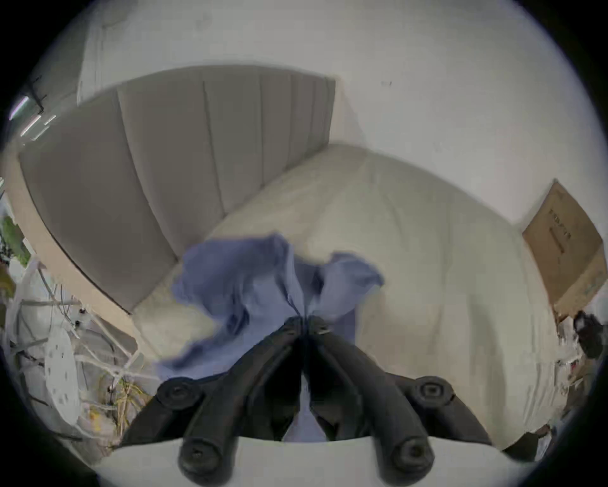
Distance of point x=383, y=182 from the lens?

25.4 inches

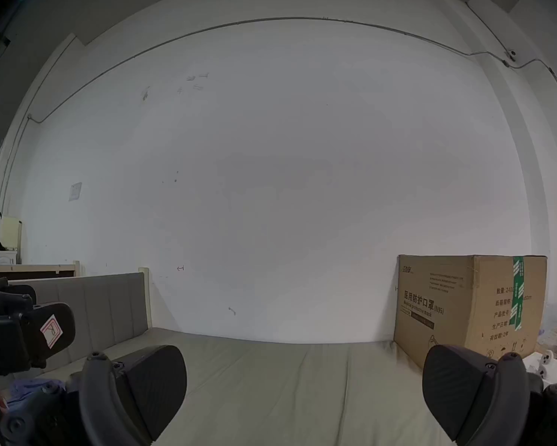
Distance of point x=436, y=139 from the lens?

42.6 inches

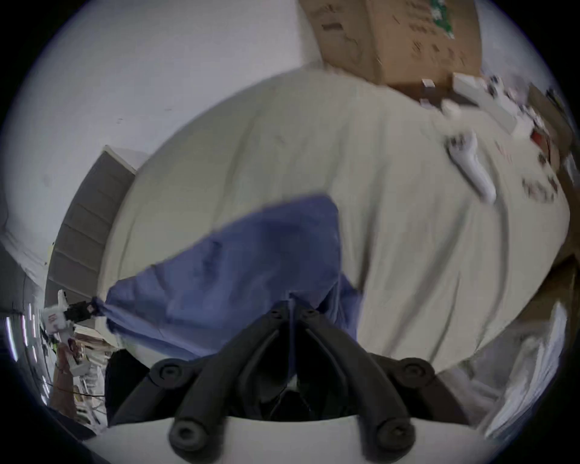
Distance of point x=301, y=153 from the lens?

10.8 inches

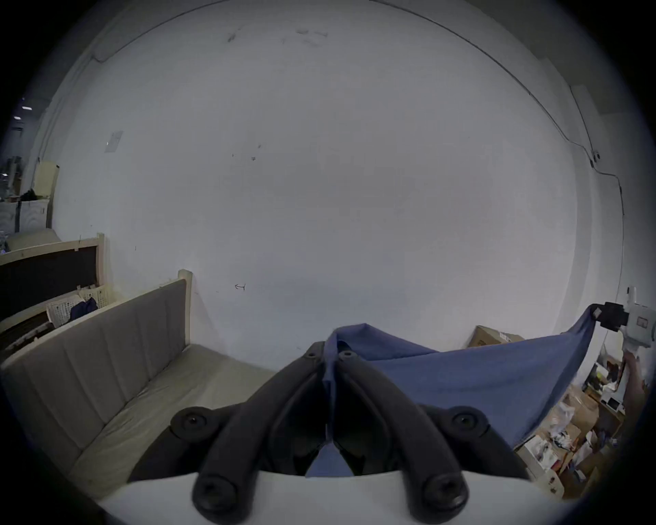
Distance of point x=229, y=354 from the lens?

33.3 inches

